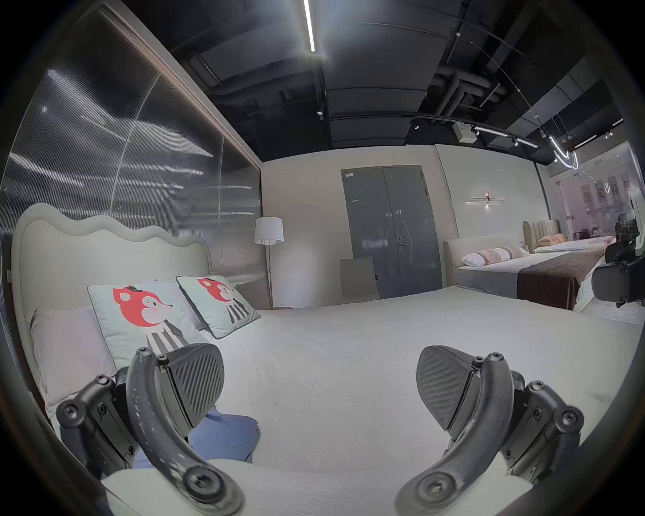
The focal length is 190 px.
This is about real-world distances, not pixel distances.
From pixel (374, 94), how far is pixel (374, 179)? No need to be exact.

Around 1.4 m

Does pixel (260, 277) or pixel (264, 204) sit farther from the camera?

Pixel (264, 204)

From where this photo was taken, how far away is pixel (358, 186)? No need to be exact.

Around 2.9 m

depth from camera for pixel (374, 94)
No need to be exact.

Around 1.7 m

